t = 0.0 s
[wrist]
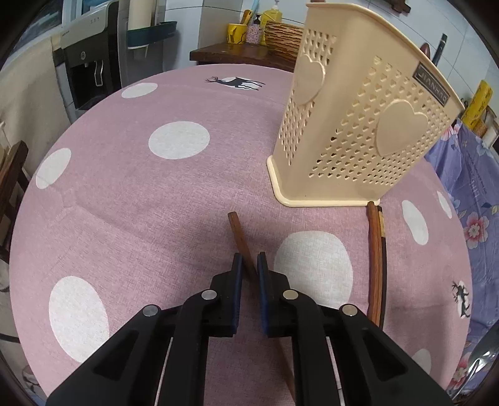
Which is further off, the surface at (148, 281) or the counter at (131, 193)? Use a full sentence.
Depth comparison of the surface at (148, 281) and the counter at (131, 193): the farther is the counter at (131, 193).
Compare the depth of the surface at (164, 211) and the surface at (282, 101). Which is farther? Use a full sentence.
Given the surface at (164, 211) and the surface at (282, 101), the farther one from the lens is the surface at (282, 101).
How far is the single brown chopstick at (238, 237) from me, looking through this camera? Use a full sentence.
The single brown chopstick at (238, 237) is at a depth of 13.6 cm.
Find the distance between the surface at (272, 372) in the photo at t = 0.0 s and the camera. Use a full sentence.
The depth of the surface at (272, 372) in the photo at t = 0.0 s is 8.9 cm.
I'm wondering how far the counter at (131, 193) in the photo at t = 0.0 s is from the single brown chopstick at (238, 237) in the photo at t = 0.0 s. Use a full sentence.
A straight line from the single brown chopstick at (238, 237) in the photo at t = 0.0 s to the counter at (131, 193) in the photo at t = 0.0 s would be 10.1 cm long.
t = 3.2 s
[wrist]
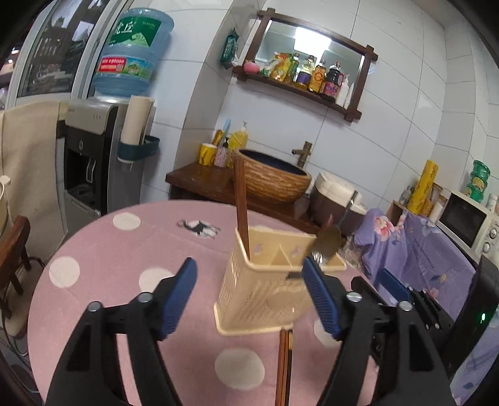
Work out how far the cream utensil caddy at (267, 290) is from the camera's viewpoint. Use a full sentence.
The distance from the camera to the cream utensil caddy at (267, 290) is 19.7 cm.
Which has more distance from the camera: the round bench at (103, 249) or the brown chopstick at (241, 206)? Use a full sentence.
Comparing the round bench at (103, 249) and the brown chopstick at (241, 206), the more distant object is the round bench.
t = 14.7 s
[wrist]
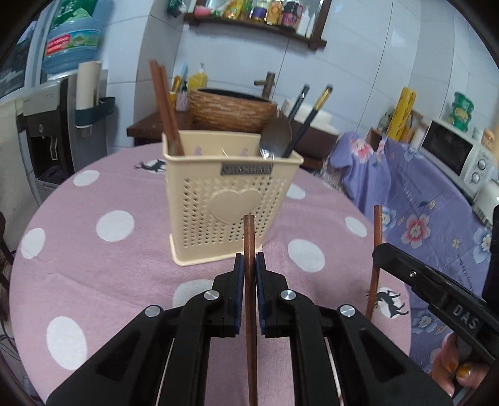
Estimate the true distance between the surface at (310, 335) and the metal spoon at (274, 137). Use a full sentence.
The real-world distance between the surface at (310, 335) and the metal spoon at (274, 137) is approximately 19.9 cm.
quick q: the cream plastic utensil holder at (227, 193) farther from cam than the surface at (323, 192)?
nope
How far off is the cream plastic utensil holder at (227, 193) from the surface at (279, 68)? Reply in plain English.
Straight-line distance, the surface at (279, 68) to the cream plastic utensil holder at (227, 193): 100.9 cm.
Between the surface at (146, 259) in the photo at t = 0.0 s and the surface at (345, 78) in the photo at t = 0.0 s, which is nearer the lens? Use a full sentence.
The nearer to the camera, of the surface at (345, 78) in the photo at t = 0.0 s and the surface at (146, 259) in the photo at t = 0.0 s, is the surface at (345, 78) in the photo at t = 0.0 s.
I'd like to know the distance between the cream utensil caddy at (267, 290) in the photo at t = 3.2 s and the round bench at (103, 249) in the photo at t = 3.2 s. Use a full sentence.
A string stretched from the cream utensil caddy at (267, 290) in the photo at t = 3.2 s to the round bench at (103, 249) in the photo at t = 3.2 s would measure 31.0 cm.
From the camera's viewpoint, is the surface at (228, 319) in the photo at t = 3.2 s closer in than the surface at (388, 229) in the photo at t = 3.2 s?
yep
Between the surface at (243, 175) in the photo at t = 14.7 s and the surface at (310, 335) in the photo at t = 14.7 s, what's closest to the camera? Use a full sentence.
Out of the surface at (243, 175) in the photo at t = 14.7 s and the surface at (310, 335) in the photo at t = 14.7 s, closest to the camera is the surface at (310, 335) in the photo at t = 14.7 s.
